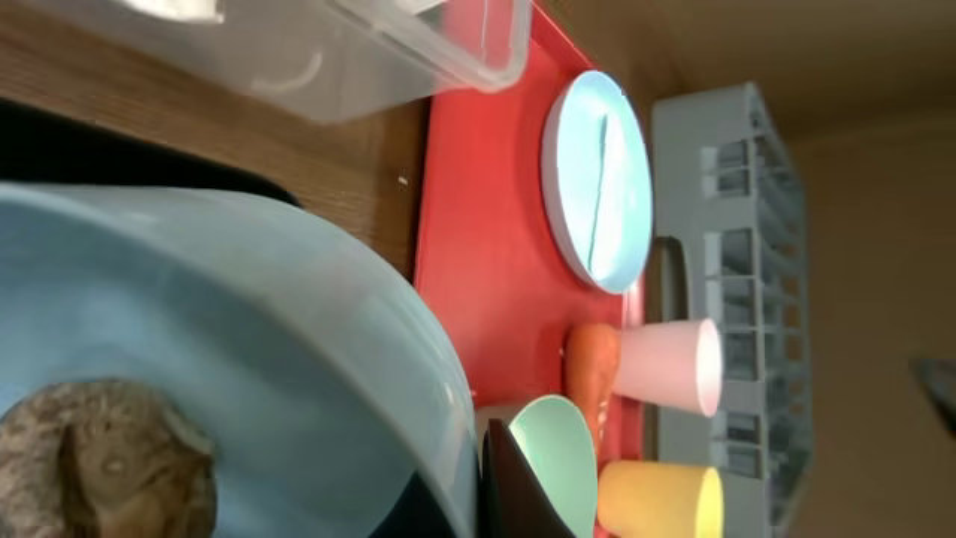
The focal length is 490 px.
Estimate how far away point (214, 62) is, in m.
0.18
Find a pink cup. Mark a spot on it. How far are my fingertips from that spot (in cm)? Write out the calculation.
Where the fingertips would meet: at (473, 442), depth: about 9.5 cm
Pink cup: at (672, 356), depth: about 36.6 cm
Forward = object depth - fingertip depth = 36.6 - 9.5 = 27.1 cm
Right of the fingertips: about 14.8 cm
Down from the fingertips: about 3.1 cm
Straight-line distance = sqrt(forward^2 + right^2 + down^2) = sqrt(27.1^2 + 14.8^2 + 3.1^2) = 31.0 cm
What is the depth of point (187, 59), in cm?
17.4
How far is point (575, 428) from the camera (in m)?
0.29
